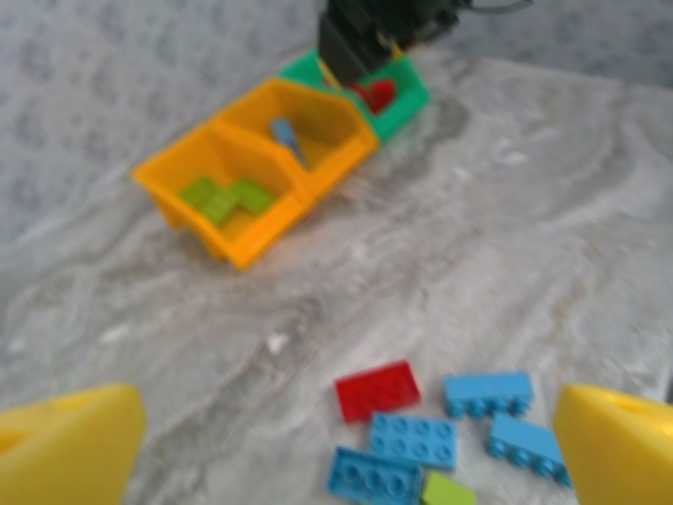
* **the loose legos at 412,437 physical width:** 32 mm
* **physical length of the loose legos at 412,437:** 64 mm
